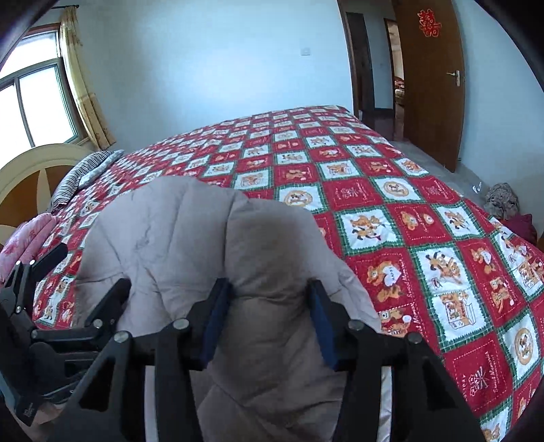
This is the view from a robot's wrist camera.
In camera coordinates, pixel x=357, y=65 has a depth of 237 centimetres.
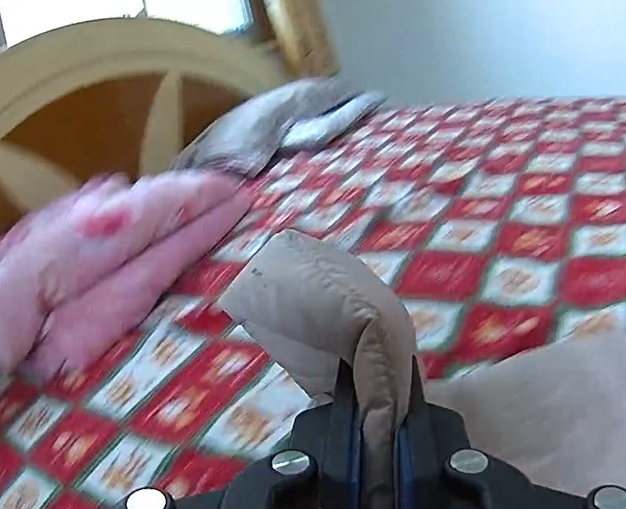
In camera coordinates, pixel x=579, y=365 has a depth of 29 centimetres.
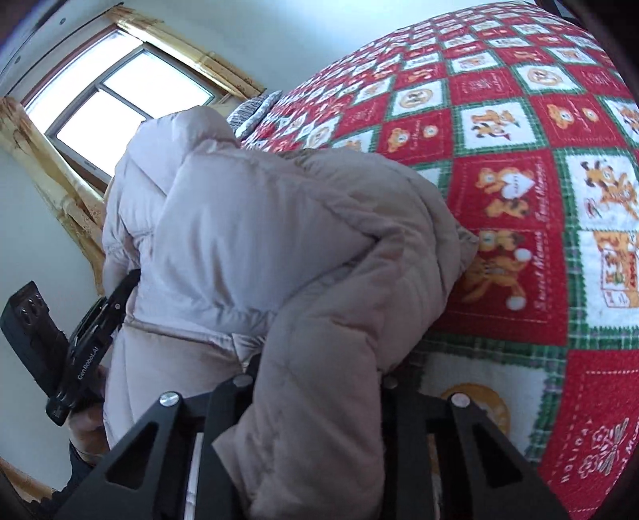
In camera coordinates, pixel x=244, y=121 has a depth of 119 centimetres.
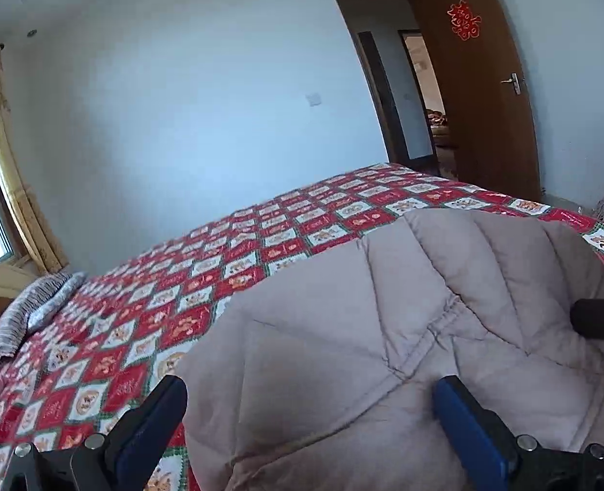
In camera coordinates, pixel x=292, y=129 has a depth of 201 centimetres.
